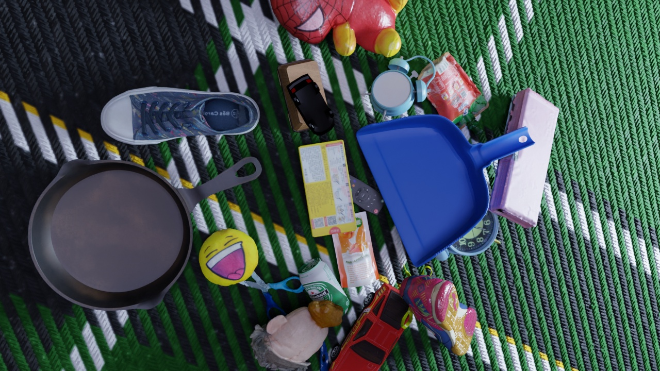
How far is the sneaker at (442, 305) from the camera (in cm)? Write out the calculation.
Edge pixels: (404, 267), (473, 334)
Real size parallel to the image plane ≈ 16.4 cm
Apparent size = √((473 − 404)² + (334 − 267)²) = 96 px
Focal length ≈ 470 px
Distance from the camera = focal length × real size ÷ apparent size = 470 × 16.4 ÷ 96 = 80.3 cm
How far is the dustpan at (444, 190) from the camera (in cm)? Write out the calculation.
Edge pixels: (384, 201), (531, 137)
Real size parallel to the image plane ≈ 26.2 cm
Apparent size = √((531 − 384)² + (201 − 137)²) = 160 px
Distance from the camera = focal length × real size ÷ apparent size = 470 × 26.2 ÷ 160 = 77.0 cm
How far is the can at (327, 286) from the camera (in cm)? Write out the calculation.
Edge pixels: (311, 259), (344, 314)
Real size parallel to the image plane ≈ 10.7 cm
Apparent size = √((344 − 311)² + (314 − 259)²) = 64 px
Distance from the camera = focal length × real size ÷ apparent size = 470 × 10.7 ÷ 64 = 78.6 cm
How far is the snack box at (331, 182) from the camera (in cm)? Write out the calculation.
Edge pixels: (320, 142), (335, 233)
Real size parallel to the image plane ≈ 15.2 cm
Apparent size = √((335 − 320)² + (233 − 142)²) = 92 px
Distance from the camera = focal length × real size ÷ apparent size = 470 × 15.2 ÷ 92 = 77.7 cm
